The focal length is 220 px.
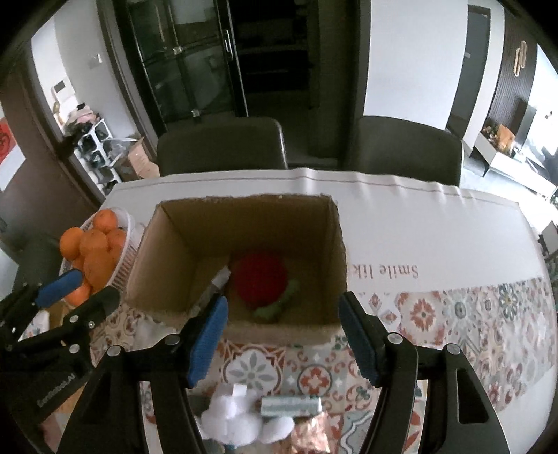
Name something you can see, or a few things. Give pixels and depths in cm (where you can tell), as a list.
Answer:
- small silvery pack (291, 407): 20.0 cm
- clear flat packet (220, 279)
- open cardboard box (157, 265): 25.5 cm

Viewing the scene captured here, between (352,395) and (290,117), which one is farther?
(290,117)

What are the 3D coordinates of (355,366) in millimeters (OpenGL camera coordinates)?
(108, -184, -264)

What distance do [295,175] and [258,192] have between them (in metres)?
0.10

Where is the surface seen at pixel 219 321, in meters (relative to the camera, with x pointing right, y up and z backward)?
(-0.032, -0.042, -0.103)

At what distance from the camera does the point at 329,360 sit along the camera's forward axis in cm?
27.3

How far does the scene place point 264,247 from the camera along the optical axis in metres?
0.33

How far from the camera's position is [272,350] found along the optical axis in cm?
28.9

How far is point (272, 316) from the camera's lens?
0.28 m

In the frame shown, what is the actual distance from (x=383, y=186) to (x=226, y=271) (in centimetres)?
39.0

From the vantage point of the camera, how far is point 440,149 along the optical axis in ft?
1.44

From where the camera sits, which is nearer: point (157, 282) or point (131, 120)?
point (157, 282)

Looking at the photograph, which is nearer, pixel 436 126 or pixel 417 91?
pixel 417 91

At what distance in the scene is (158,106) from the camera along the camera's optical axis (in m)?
1.15

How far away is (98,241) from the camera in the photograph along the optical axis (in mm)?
304

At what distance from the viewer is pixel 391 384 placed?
52 millimetres

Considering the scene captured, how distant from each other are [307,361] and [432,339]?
8.39 inches

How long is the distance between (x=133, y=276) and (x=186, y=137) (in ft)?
1.39
